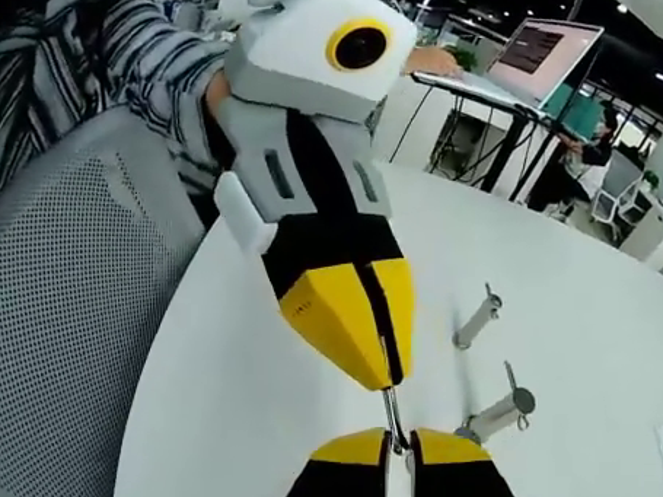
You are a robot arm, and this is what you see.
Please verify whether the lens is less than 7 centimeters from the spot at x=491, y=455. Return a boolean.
False
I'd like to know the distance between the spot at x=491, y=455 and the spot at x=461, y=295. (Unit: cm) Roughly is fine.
About 17 centimeters, straight-line.
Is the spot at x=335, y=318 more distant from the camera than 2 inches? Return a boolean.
True
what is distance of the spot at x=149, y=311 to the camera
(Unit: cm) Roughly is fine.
Somewhere near 24 centimeters.
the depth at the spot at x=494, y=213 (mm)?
About 452 millimeters.
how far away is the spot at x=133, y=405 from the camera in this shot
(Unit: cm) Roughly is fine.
It's roughly 17 centimeters from the lens.
